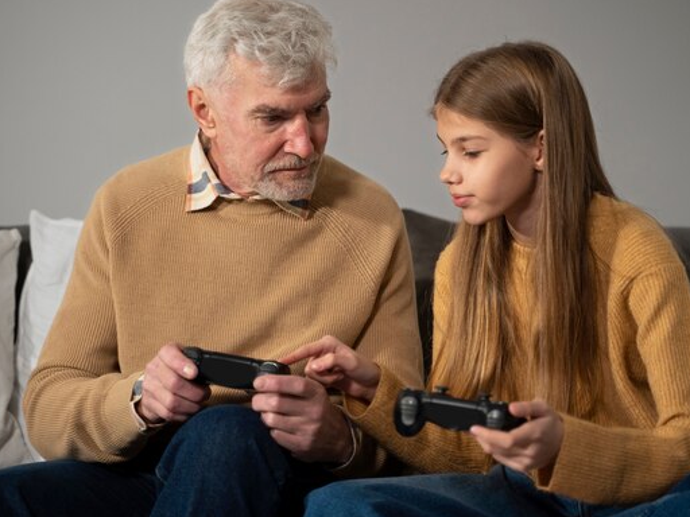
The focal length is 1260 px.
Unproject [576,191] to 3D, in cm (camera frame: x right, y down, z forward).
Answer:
(34, -10, 185)

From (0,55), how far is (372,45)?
0.86 metres

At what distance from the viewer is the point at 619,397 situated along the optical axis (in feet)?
5.96

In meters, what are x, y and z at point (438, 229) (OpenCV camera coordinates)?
(0.19, -0.06, 2.55)

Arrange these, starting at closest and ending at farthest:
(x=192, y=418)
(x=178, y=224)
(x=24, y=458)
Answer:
(x=192, y=418)
(x=178, y=224)
(x=24, y=458)

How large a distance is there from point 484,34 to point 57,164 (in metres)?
1.04

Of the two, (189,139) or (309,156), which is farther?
(189,139)

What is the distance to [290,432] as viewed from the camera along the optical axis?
67.4 inches

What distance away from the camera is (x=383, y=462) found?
1.92 metres

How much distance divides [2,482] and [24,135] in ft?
4.19

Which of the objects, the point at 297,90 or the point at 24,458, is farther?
the point at 24,458

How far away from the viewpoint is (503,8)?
2.94 metres

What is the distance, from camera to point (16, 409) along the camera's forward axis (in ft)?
8.09

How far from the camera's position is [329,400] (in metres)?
1.80

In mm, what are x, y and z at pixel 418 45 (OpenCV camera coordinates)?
(171, -498, 2929)

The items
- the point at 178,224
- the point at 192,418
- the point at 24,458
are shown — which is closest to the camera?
the point at 192,418

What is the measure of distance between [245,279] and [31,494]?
1.51 ft

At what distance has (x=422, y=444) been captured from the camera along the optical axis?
184 centimetres

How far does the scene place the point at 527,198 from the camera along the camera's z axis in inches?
75.3

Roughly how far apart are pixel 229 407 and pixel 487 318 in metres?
0.45

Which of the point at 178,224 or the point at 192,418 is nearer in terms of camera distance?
the point at 192,418

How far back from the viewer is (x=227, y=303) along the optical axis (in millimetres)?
1986

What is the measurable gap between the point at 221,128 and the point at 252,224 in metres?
0.16
